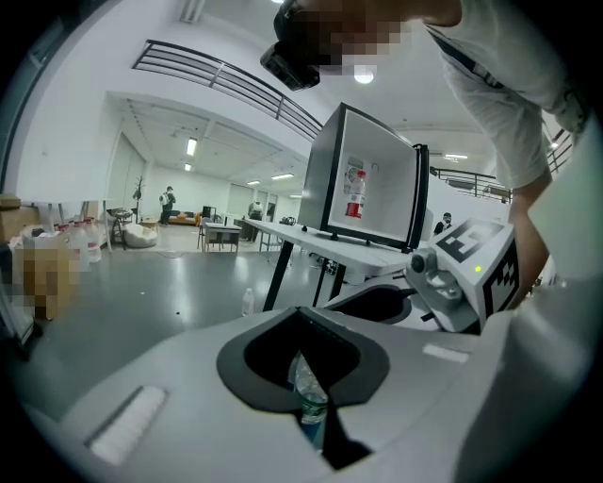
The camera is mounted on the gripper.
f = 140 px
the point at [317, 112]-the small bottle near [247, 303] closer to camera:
small bottle near [247, 303]
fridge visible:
yes
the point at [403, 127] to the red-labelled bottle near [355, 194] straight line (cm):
778
